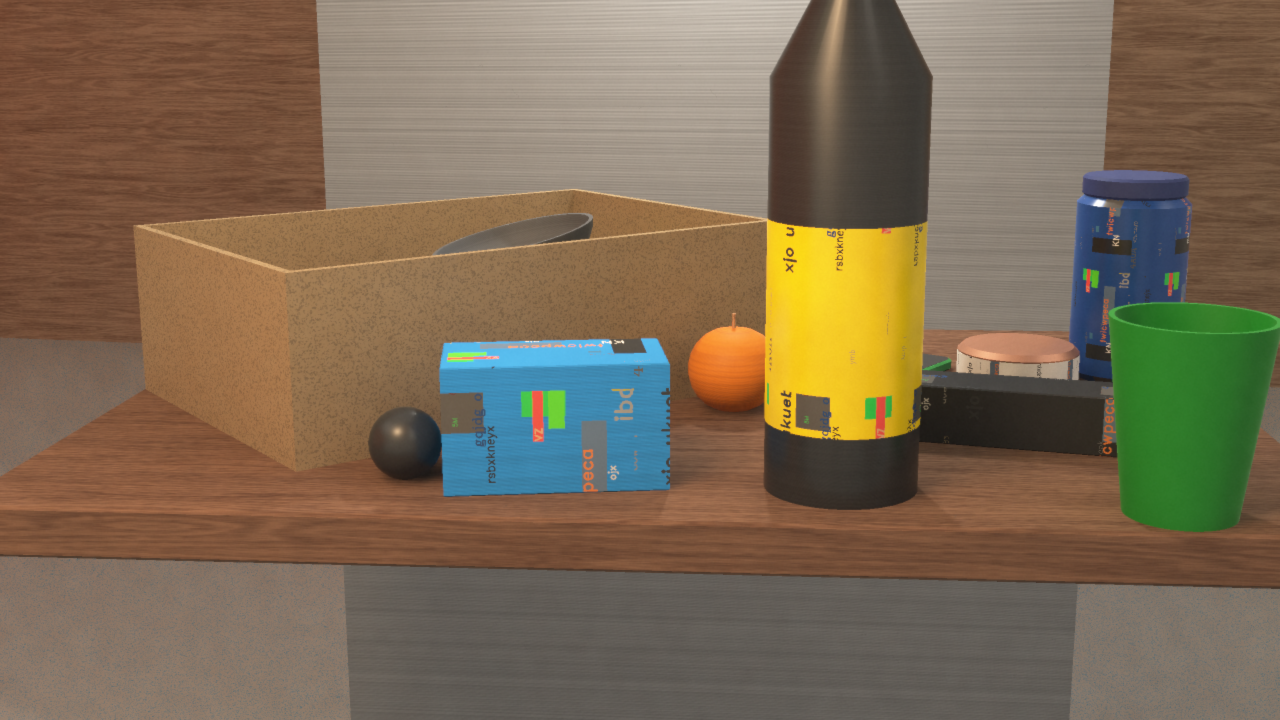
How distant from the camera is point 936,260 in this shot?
1.587 m

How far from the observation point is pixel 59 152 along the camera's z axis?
439.7cm

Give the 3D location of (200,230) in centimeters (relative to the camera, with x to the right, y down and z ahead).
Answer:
(-32.0, -9.4, 112.4)

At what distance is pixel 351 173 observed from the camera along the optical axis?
5.303 ft

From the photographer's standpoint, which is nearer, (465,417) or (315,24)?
(465,417)

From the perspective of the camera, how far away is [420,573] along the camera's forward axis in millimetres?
1709

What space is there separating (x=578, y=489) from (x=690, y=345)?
0.237 meters

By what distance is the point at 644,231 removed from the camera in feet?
4.063

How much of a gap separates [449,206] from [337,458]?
0.358m

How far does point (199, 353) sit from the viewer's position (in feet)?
3.370

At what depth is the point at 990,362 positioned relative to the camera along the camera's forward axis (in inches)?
42.22

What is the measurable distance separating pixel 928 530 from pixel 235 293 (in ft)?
1.473

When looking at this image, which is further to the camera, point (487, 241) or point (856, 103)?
point (487, 241)

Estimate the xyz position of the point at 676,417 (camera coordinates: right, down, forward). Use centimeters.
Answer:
(2.5, 3.9, 104.3)

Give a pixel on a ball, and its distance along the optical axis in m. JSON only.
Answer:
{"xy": [405, 443], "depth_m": 0.883}

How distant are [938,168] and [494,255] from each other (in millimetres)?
719

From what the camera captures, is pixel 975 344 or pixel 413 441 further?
pixel 975 344

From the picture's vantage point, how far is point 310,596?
252.6cm

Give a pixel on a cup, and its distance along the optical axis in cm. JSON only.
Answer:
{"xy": [1188, 409], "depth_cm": 79.0}
